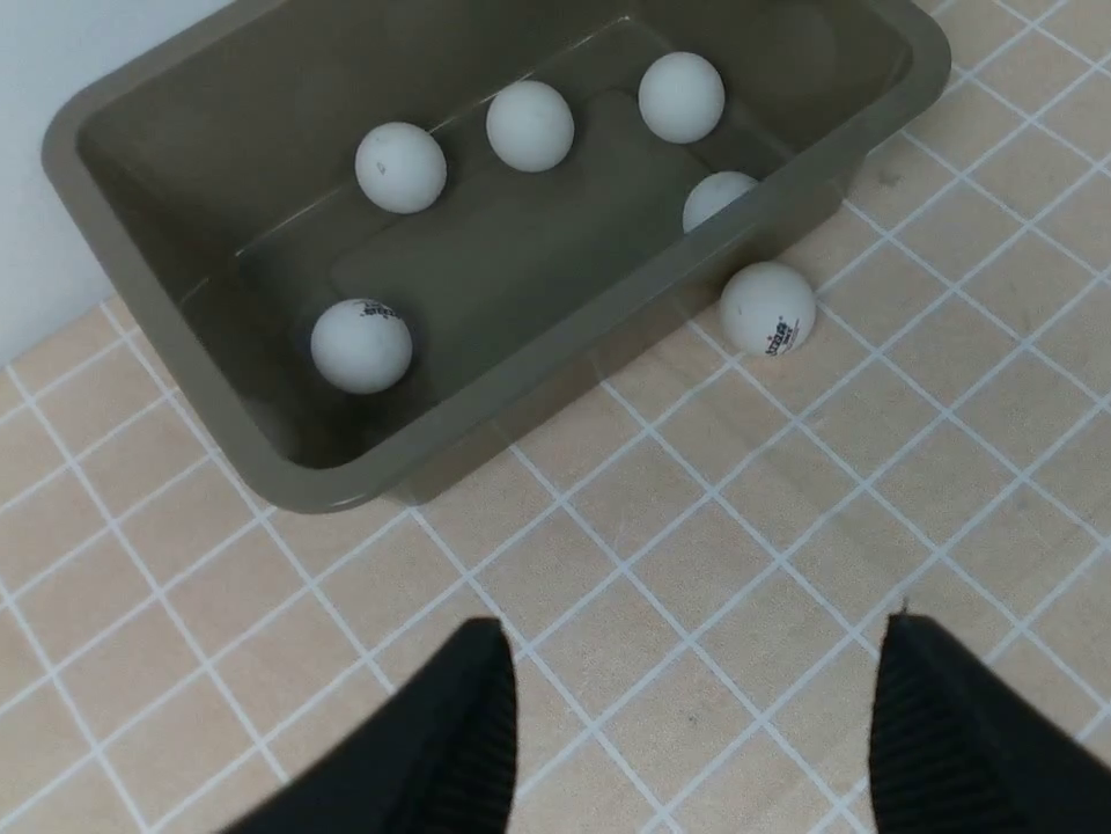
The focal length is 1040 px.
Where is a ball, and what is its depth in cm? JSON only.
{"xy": [683, 96], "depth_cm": 47.9}
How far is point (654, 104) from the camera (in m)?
0.482
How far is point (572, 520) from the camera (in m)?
0.422
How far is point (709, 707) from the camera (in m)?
0.386
